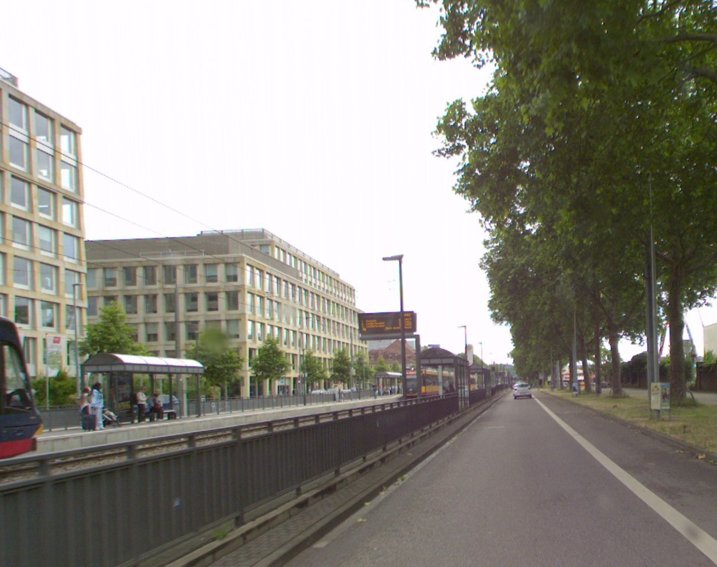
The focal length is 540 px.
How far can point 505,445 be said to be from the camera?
1247 centimetres

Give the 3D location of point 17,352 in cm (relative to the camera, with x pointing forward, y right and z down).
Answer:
(1404, -701, 164)

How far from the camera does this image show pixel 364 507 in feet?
22.1

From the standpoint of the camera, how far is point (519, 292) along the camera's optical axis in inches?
1382

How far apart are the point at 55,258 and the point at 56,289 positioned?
10.0ft

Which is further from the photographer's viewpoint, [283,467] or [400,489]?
[400,489]

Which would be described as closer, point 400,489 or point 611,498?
point 611,498

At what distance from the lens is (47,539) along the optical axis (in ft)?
11.5

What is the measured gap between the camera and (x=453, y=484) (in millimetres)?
7876

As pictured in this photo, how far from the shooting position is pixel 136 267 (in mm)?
83218

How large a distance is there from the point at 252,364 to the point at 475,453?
58.6 m

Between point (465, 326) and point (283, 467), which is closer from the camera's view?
point (283, 467)

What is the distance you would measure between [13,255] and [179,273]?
21440mm

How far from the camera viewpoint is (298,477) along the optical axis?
6.70m

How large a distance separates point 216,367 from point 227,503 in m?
52.6

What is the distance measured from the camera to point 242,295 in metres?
78.0

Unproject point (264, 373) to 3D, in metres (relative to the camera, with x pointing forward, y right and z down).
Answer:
(68.16, -10.28, 10.69)

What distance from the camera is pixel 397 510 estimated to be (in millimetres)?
6502

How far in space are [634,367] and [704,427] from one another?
199ft

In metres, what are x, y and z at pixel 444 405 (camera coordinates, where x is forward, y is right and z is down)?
(19.21, 3.12, 4.27)

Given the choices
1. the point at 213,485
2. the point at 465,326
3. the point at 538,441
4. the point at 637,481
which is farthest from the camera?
the point at 465,326

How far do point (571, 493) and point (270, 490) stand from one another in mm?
3764

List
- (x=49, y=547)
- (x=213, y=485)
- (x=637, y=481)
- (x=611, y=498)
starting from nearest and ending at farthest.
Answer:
(x=49, y=547), (x=213, y=485), (x=611, y=498), (x=637, y=481)
